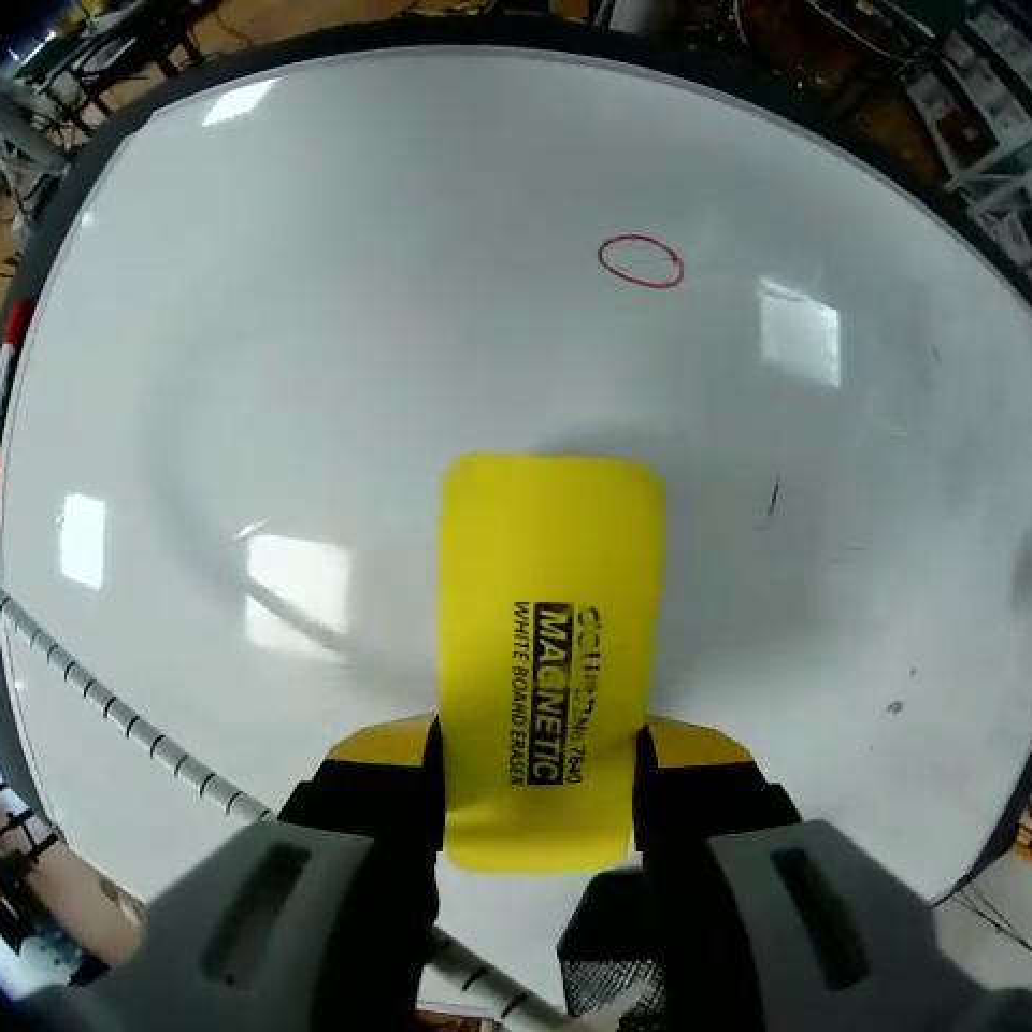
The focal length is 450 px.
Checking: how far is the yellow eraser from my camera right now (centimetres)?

It's roughly 9.5 centimeters from the lens.

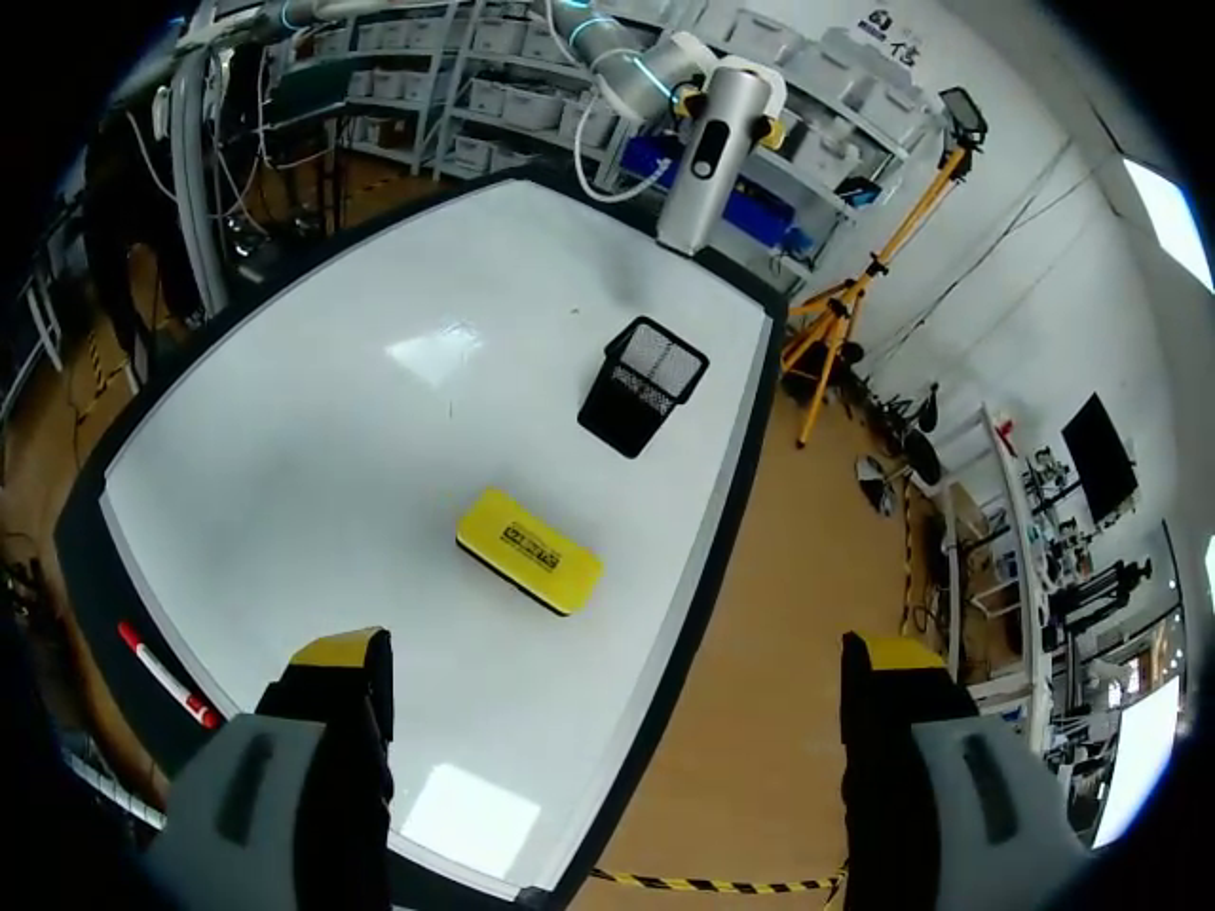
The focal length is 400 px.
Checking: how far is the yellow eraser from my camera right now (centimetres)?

It's roughly 28.2 centimeters from the lens.

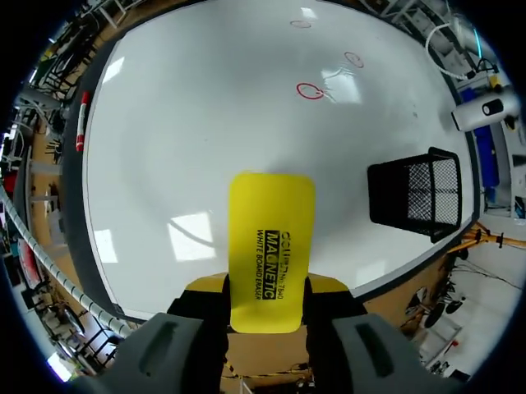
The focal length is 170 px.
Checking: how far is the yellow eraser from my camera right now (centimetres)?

It's roughly 9.6 centimeters from the lens.

